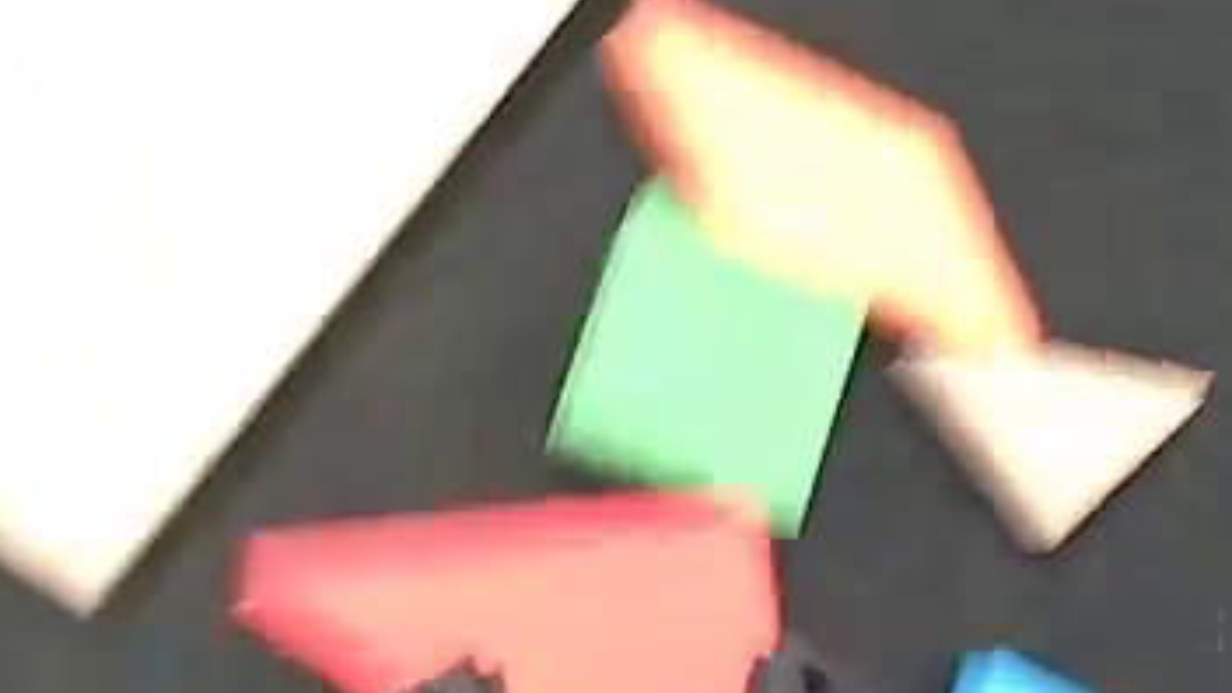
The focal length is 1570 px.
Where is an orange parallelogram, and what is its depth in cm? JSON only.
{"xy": [817, 169], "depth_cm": 21.2}
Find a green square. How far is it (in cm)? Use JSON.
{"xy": [712, 362], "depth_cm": 20.3}
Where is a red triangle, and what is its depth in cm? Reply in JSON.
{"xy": [593, 642], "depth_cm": 19.2}
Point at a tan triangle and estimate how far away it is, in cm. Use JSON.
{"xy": [1051, 432], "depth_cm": 22.1}
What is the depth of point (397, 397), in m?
0.198
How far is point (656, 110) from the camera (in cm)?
21.0
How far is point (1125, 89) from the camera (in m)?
0.235
